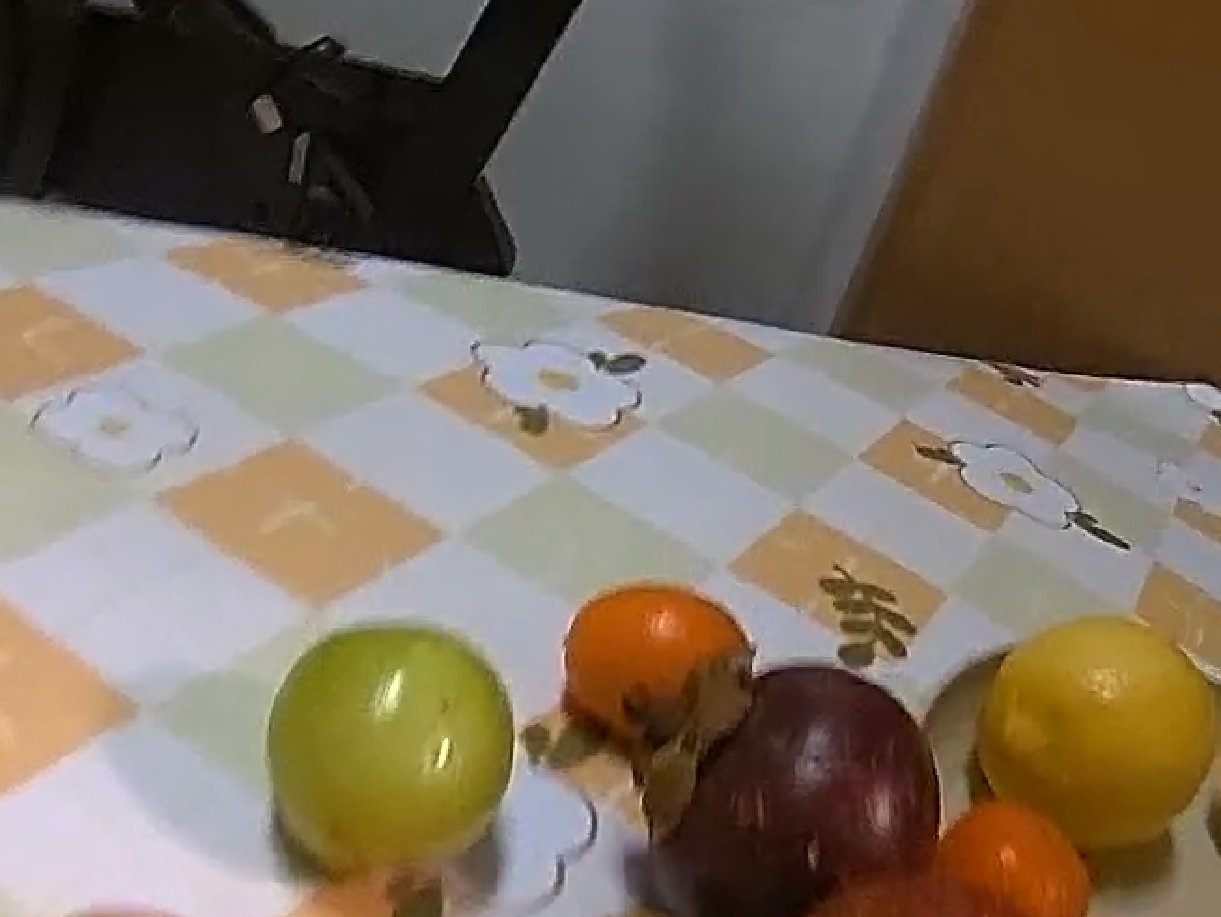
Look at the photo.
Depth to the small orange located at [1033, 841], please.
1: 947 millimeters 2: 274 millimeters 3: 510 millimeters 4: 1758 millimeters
2

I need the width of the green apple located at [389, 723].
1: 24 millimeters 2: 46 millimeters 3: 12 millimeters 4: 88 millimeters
2

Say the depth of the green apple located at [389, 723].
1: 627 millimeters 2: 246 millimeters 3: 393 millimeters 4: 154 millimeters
2

